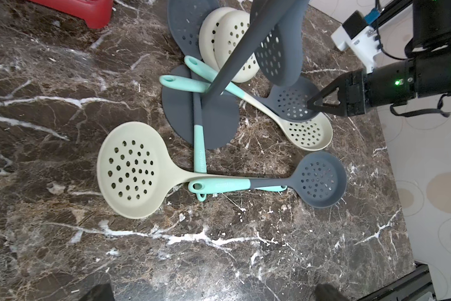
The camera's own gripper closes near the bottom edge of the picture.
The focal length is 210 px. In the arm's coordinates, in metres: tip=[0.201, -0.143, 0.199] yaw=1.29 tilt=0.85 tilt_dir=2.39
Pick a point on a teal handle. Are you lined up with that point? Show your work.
Teal handle: at (193, 63)
Spot straight below the gripper: (141, 257)
Gap right in the picture ≈ 0.046 m
Gap up in the picture ≈ 0.256 m
Picture right, in the arm's axes = (cos(yaw), sin(yaw)) = (cos(1.29), sin(1.29)) = (0.277, 0.961)
Picture up, in the arm's axes = (-sin(yaw), cos(yaw)) = (-0.961, 0.277)
Move = gap right × picture right + gap up × picture up = 0.046 × (0.277, 0.961) + 0.256 × (-0.961, 0.277) = (-0.233, 0.115) m
Goal = tip + move = (0.201, -0.143) + (-0.233, 0.115) = (-0.032, -0.028) m
Distance to move = √((-0.233)² + 0.115²) = 0.260 m
Lined up (within 0.02 m)? 0.260 ≥ 0.02, so no
